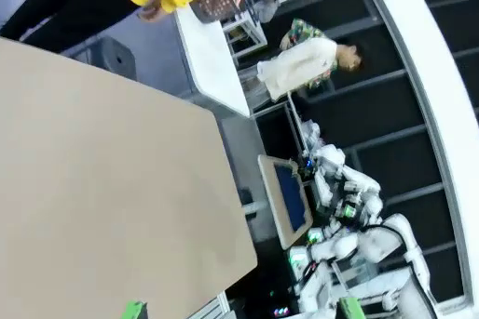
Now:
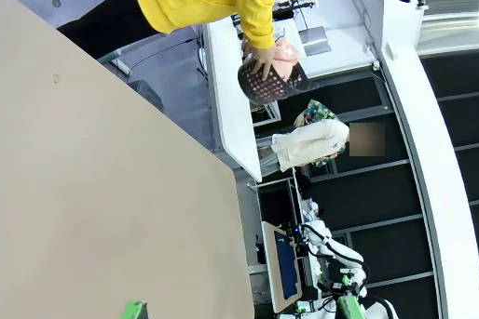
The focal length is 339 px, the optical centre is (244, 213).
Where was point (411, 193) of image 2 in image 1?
[412, 105]
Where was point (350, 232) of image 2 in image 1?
[356, 150]
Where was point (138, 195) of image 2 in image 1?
[94, 175]
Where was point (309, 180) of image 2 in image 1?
[307, 102]
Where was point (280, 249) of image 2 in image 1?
[283, 182]
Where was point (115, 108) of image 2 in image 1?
[50, 88]
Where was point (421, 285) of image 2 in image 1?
[434, 198]
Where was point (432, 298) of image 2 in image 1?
[446, 211]
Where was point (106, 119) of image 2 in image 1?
[41, 104]
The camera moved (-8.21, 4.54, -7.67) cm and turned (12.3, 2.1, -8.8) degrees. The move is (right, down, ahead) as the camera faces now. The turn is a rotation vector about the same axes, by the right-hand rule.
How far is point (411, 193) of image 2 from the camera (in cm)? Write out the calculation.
In image 1: (412, 105)
Lens distortion: too large to triangulate
Depth ≈ 374.3 cm
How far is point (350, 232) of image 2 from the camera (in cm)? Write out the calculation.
In image 1: (356, 150)
Lens distortion: too large to triangulate
Depth ≈ 395.8 cm
